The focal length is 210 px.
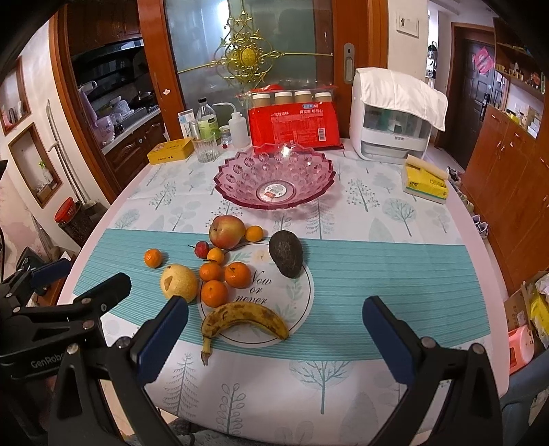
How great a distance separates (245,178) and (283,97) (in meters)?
0.293

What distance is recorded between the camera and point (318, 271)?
1.198ft

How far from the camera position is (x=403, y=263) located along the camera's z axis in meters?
0.355

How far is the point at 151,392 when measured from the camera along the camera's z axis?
228 millimetres

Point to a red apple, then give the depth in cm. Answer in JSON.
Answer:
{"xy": [226, 232], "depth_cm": 36.6}

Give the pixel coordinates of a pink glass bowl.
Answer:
(274, 175)

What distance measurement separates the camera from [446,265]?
0.337 metres

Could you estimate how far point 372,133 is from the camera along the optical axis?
0.507 metres

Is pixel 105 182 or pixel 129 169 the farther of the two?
pixel 129 169

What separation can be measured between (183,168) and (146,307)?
49.5 centimetres

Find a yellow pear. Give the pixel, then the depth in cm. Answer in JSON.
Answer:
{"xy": [179, 282], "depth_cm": 30.7}

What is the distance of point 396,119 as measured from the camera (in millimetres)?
468

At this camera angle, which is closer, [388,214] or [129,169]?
[388,214]

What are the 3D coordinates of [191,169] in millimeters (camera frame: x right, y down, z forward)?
(-280, -222, 636)

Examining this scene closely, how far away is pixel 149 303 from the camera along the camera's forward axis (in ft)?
1.110

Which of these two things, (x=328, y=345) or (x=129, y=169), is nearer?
(x=328, y=345)

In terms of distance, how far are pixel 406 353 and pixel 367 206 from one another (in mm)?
450

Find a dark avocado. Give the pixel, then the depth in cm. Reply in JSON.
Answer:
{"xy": [287, 253], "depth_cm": 34.0}

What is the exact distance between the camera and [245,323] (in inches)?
12.31

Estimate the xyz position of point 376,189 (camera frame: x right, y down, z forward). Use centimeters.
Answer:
(26.8, -12.3, 50.0)

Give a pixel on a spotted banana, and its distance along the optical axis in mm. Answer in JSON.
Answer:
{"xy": [240, 321], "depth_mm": 298}

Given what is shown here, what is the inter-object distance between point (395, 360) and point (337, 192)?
0.473 m
